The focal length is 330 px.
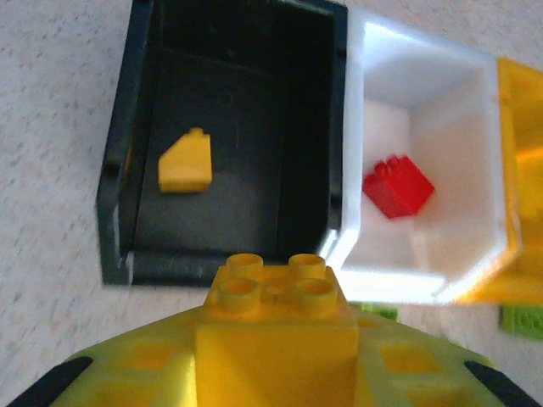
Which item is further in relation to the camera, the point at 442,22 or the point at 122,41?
the point at 442,22

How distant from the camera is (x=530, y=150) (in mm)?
314

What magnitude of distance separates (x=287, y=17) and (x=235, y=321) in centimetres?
19.5

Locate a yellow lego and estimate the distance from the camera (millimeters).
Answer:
[276,309], 68 millimeters

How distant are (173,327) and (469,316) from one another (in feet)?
0.99

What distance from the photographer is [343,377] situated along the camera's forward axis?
6.1cm

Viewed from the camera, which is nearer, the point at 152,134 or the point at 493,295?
the point at 152,134

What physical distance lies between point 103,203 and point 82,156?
9.1 cm

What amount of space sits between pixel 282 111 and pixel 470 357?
0.23m

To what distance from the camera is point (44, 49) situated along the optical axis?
0.22 m

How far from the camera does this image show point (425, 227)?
0.27 m

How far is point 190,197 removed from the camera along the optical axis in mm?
231

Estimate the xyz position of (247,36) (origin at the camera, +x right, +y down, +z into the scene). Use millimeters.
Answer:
(-16, -113, 222)

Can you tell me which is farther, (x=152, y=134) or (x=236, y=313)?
(x=152, y=134)

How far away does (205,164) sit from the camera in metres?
0.20

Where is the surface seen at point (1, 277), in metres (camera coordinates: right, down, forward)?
(-0.159, 0.044, 0.193)

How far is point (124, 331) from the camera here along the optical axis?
208 millimetres

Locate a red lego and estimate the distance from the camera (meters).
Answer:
(399,185), 0.248 meters

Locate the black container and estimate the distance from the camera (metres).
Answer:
(254, 128), 0.253 metres

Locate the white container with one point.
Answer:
[442, 153]

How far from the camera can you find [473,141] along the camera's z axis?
0.774 ft
